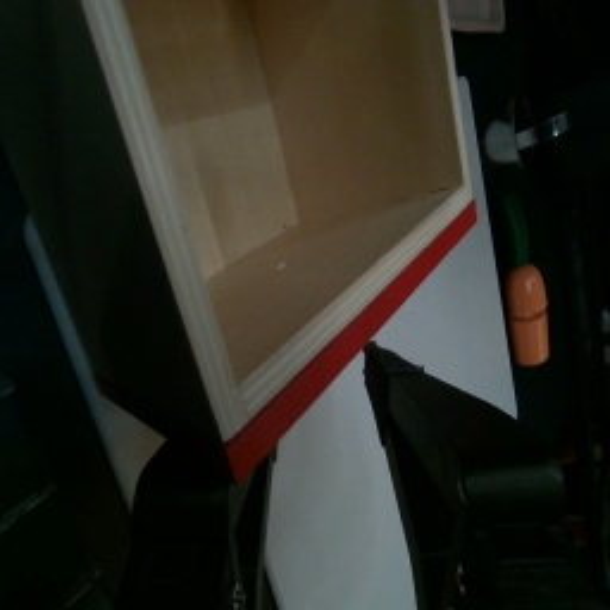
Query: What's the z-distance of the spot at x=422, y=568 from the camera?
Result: Somewhere near 9.9 centimetres.
